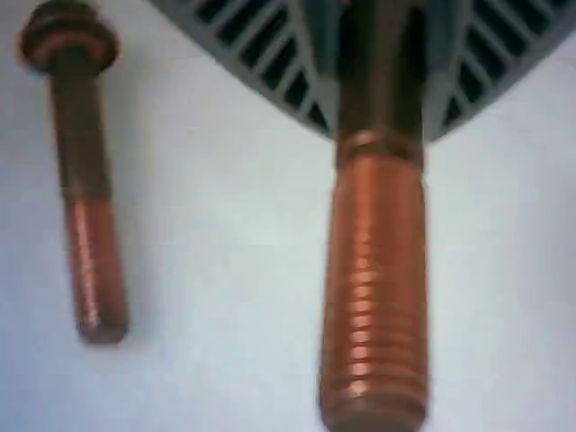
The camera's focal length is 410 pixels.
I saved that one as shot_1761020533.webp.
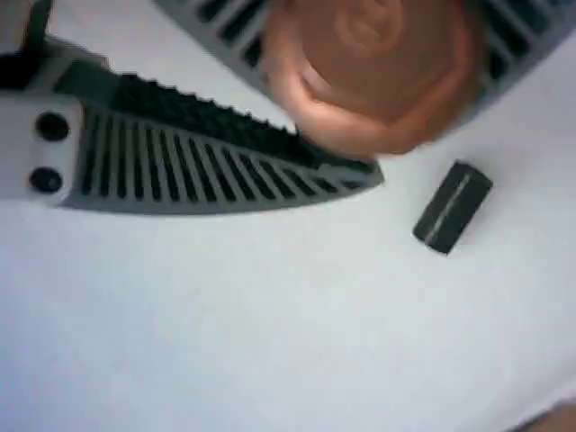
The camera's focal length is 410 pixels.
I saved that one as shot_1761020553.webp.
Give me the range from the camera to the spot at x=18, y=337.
Approx. 12.2 in
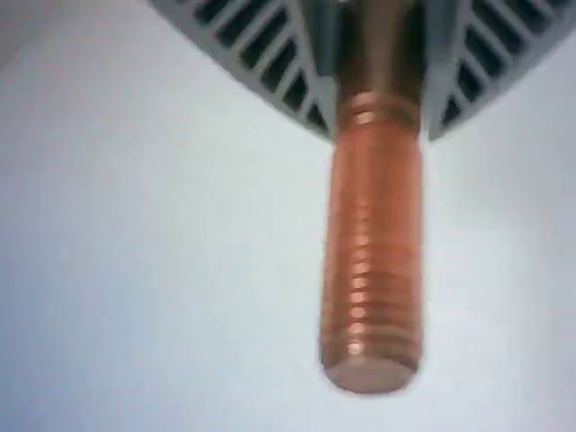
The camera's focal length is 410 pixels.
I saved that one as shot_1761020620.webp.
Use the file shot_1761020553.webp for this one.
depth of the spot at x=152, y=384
Approx. 11.9 in
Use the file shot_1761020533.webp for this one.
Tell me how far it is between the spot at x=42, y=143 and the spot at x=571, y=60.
Approx. 8.7 in
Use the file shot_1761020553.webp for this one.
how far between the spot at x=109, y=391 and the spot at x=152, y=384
Approx. 1.3 in
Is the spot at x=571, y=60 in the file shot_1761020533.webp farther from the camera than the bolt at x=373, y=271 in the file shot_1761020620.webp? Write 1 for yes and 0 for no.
1
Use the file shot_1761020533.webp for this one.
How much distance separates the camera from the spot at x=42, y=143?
Approx. 6.7 in
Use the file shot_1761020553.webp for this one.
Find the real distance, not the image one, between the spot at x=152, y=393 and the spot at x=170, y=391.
Approx. 0.5 in
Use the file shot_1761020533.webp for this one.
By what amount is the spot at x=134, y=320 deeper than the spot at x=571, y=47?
Approx. 2.1 in
